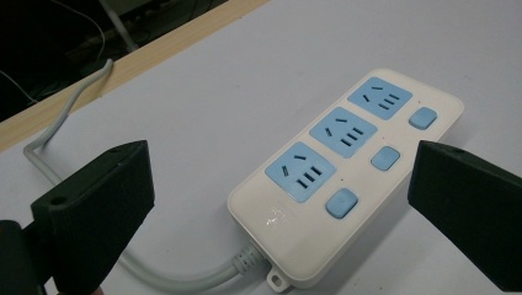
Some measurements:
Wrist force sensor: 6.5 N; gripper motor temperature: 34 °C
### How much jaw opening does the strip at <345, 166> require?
0.069 metres or so.

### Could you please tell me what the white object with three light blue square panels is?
A power strip

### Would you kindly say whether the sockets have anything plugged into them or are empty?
They are empty

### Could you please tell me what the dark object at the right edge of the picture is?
It is one of the gripper's black fingers.

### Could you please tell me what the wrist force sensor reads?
6.5 N

